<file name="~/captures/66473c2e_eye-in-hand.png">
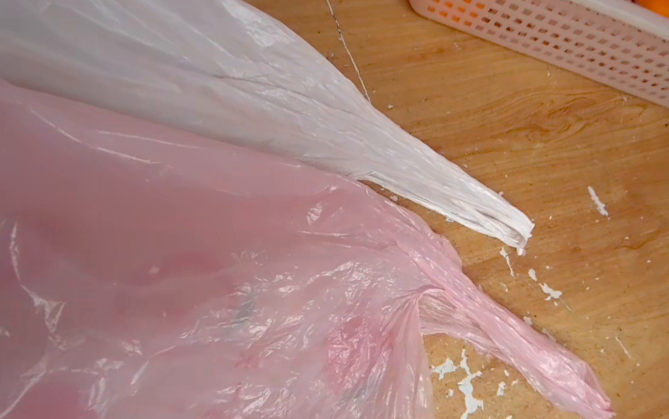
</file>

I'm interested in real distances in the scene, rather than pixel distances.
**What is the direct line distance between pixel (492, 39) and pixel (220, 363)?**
Around 0.310 meters

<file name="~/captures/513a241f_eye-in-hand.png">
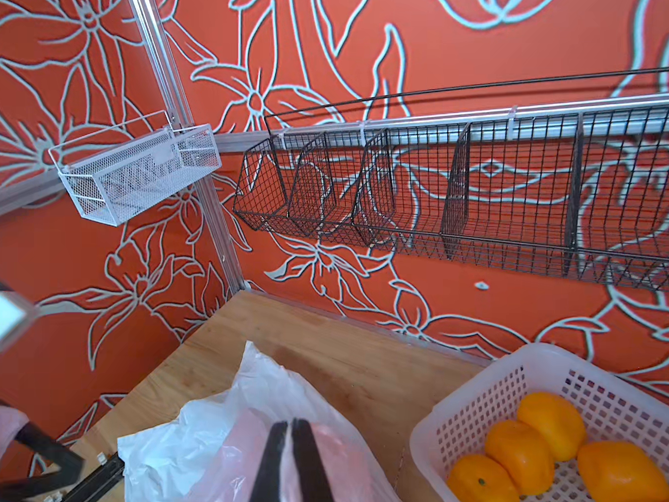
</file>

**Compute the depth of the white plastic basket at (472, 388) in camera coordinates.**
Around 0.468 meters

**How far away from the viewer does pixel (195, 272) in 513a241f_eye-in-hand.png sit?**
Around 0.843 meters

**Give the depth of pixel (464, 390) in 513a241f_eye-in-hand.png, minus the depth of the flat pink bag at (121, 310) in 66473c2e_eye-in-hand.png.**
0.239 meters

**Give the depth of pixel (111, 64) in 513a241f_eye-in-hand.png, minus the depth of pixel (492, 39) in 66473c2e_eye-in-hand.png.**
0.258 meters

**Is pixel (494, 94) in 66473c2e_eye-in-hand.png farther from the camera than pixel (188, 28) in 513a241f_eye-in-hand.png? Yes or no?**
No

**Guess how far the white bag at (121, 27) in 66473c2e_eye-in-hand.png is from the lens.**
Around 0.240 meters

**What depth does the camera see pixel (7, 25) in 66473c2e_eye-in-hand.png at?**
Around 0.231 meters

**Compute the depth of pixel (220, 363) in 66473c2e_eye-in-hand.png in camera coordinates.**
Around 0.237 meters

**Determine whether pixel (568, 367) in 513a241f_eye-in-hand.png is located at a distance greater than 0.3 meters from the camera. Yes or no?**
Yes

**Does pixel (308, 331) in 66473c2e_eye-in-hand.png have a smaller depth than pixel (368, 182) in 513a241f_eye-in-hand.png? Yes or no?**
Yes

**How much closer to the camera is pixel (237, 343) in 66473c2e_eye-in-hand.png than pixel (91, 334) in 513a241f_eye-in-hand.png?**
0.386 meters

